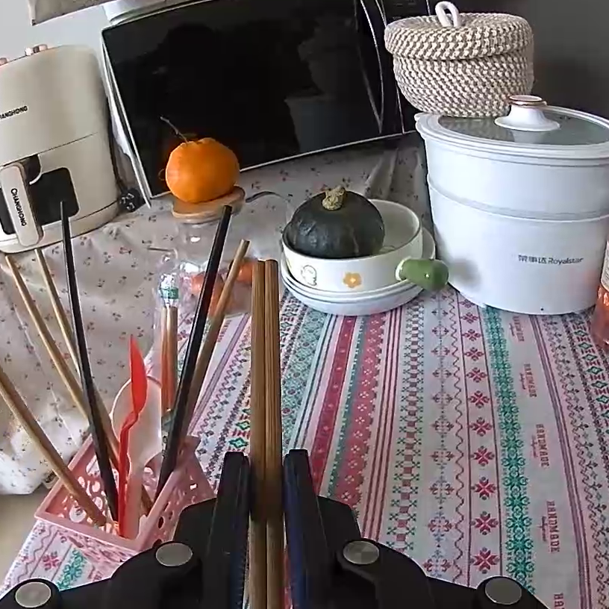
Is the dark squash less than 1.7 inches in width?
No
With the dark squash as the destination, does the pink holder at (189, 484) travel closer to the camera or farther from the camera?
Farther
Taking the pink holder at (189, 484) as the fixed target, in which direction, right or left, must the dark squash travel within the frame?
Left
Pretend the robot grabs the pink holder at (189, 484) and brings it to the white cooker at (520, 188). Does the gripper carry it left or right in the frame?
Right
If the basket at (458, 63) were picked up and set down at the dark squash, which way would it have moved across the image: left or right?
Left
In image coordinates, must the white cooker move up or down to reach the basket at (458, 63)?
Up
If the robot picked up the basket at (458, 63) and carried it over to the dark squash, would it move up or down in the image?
Down
